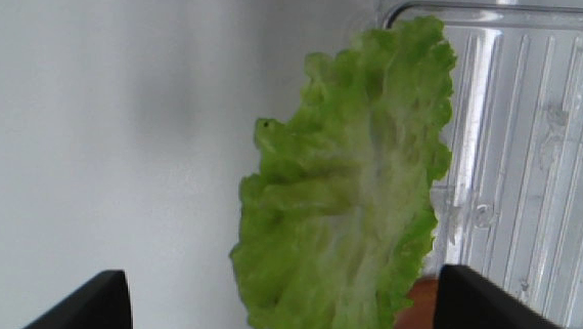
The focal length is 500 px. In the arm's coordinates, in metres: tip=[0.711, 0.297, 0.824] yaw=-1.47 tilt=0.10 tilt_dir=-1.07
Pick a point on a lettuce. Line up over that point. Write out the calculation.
Lettuce: pixel (351, 204)
Going straight down, the gripper lands at: (275, 273)
Gap right in the image ≈ 0.023 m
Gap up in the image ≈ 0.013 m
Image right, in the arm's axes = (cos(yaw), sin(yaw)) = (cos(-1.47), sin(-1.47)) = (0.101, -0.995)
Image up, in the arm's axes = (-sin(yaw), cos(yaw)) = (0.995, 0.101)
Move = gap right · image right + gap up · image up = 0.023 · (0.101, -0.995) + 0.013 · (0.995, 0.101) = (0.015, -0.022) m
Target = tip + move = (0.711, 0.297) + (0.015, -0.022) = (0.726, 0.275) m
Length of the move = √(0.015² + (-0.022)²) = 0.027 m
Already lined up (within 0.02 m)? 0.027 ≥ 0.02, so no
